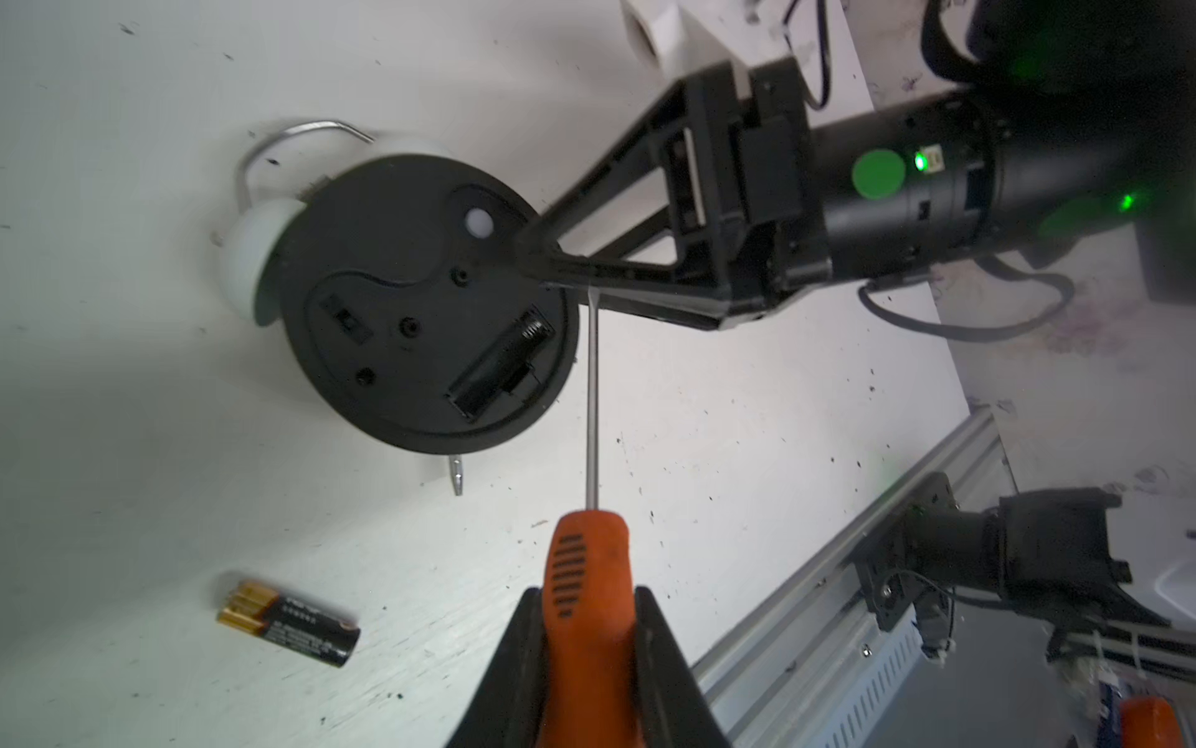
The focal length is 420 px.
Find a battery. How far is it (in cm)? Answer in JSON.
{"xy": [288, 621], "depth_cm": 16.6}
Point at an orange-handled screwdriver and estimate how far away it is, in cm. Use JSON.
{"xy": [587, 556], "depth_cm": 8.3}
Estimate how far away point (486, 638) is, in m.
0.207
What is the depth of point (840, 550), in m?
0.366
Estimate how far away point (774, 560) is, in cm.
32.1
